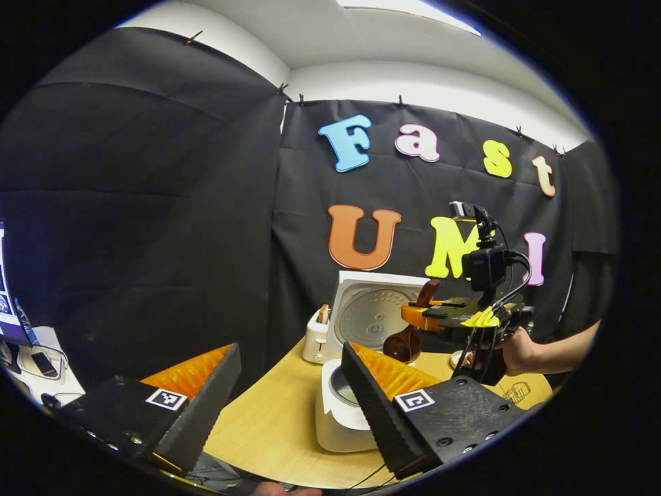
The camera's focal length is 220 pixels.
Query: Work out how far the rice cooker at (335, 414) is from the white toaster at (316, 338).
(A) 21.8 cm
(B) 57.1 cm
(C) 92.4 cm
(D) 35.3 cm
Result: (D) 35.3 cm
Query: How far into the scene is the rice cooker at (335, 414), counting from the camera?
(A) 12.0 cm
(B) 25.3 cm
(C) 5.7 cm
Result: (B) 25.3 cm
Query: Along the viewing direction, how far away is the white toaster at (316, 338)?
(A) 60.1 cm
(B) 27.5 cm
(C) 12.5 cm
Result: (A) 60.1 cm
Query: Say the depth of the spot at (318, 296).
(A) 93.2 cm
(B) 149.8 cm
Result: (A) 93.2 cm
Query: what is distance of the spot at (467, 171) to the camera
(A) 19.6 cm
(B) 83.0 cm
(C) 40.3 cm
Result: (B) 83.0 cm
